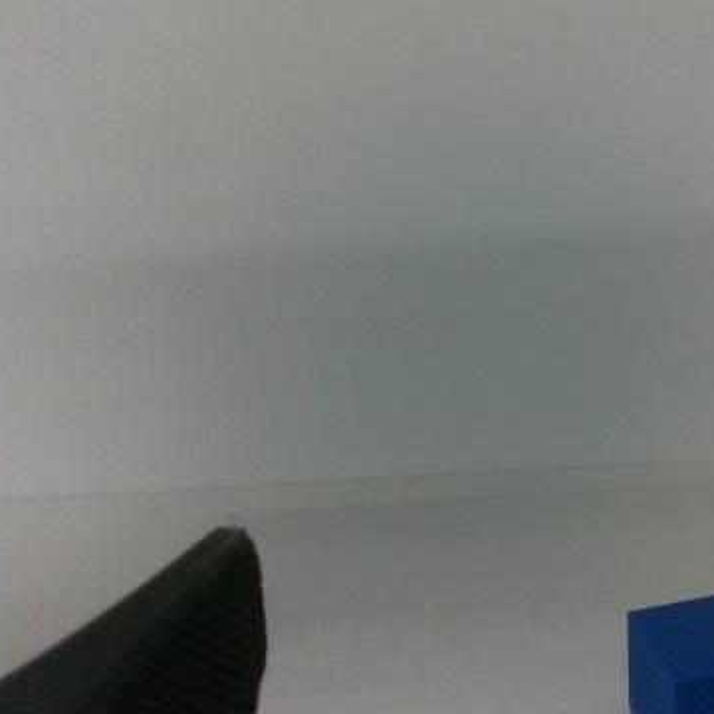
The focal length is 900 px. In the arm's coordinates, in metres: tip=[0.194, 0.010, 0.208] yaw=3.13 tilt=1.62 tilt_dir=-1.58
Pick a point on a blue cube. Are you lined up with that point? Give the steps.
Blue cube: pixel (707, 655)
Going straight down, the gripper lands: below the image
Error right in the image ≈ 0.073 m
Error up in the image ≈ 0.192 m
Image right, in the arm's axes = (cos(yaw), sin(yaw)) = (cos(3.13), sin(3.13)) = (-1.000, 0.012)
Image up, in the arm's axes = (-sin(yaw), cos(yaw)) = (-0.012, -1.000)
Move = error right * image right + error up * image up = 0.073 * (-1.000, 0.012) + 0.192 * (-0.012, -1.000) = (-0.075, -0.191) m
Target = tip + move = (0.194, 0.010) + (-0.075, -0.191) = (0.119, -0.181) m
Length of the move = sqrt((-0.075)^2 + (-0.191)^2) = 0.205 m
Lined up (within 0.02 m)? 0.205 >= 0.02, so no
